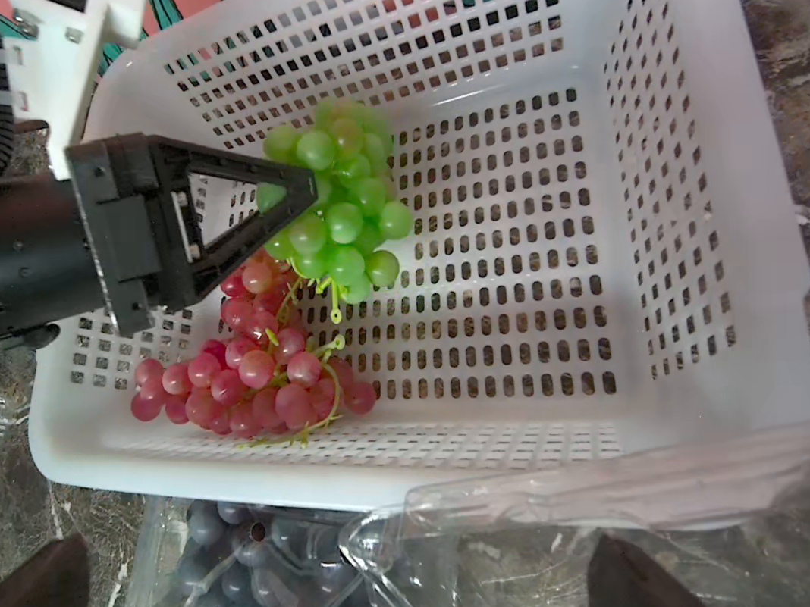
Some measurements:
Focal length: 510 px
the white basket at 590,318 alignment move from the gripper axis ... 5.2 inches right / 1.9 inches down
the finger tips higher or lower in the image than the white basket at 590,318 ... lower
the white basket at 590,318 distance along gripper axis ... 6.4 inches
